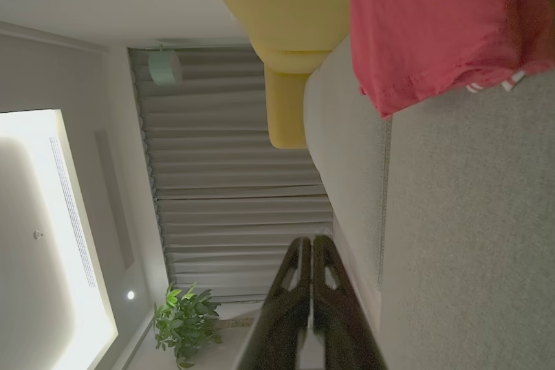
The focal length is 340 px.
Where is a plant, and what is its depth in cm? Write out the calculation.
Position in the image: (184, 319)
Edge pixels: (154, 330), (213, 325)
Apparent size = sqrt((213 - 154)^2 + (330 - 325)^2) = 59 px
True size: about 58.0 cm
Depth = focal length * true size / apparent size = 340 * 58.0 / 59 = 334.2 cm
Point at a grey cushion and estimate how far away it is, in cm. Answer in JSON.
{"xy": [355, 123], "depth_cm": 65.9}
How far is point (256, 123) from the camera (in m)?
3.599
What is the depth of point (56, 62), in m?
2.646
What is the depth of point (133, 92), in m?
3.383
